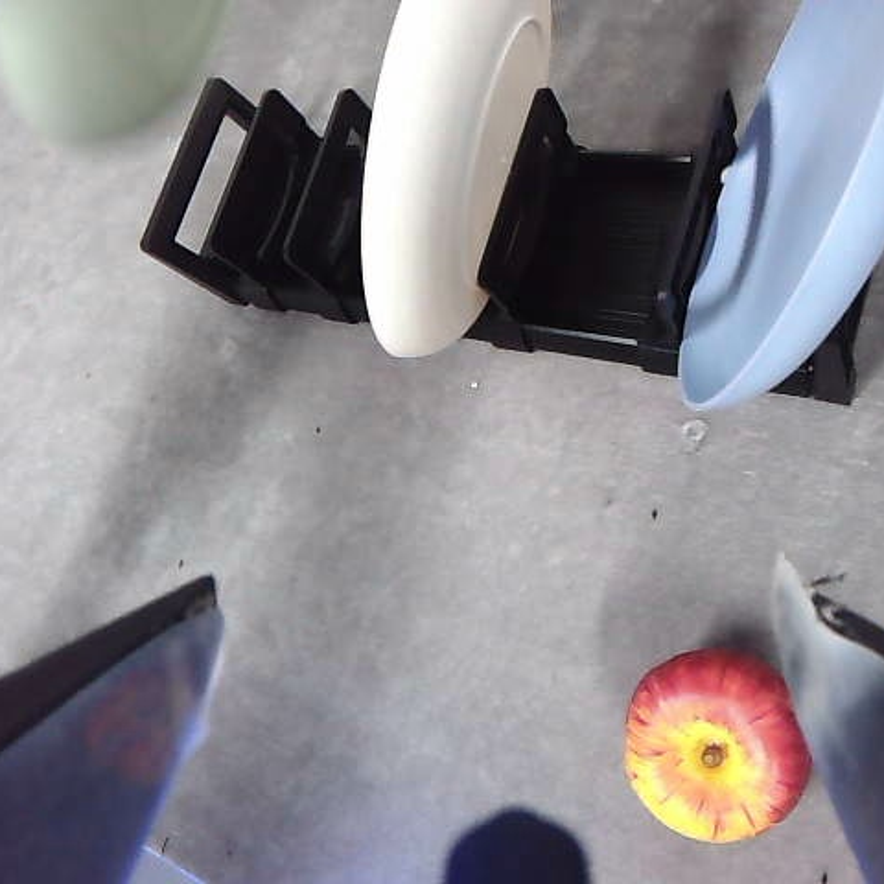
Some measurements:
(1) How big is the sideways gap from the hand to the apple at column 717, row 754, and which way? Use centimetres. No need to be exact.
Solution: Right 8cm.
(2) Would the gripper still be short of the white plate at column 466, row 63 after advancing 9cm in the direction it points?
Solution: Yes.
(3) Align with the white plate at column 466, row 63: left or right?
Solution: Left.
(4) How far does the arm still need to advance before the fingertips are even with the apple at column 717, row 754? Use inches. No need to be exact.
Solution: About 5in.
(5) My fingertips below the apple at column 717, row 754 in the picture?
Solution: No.
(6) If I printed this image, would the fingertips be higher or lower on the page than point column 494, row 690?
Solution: Higher.
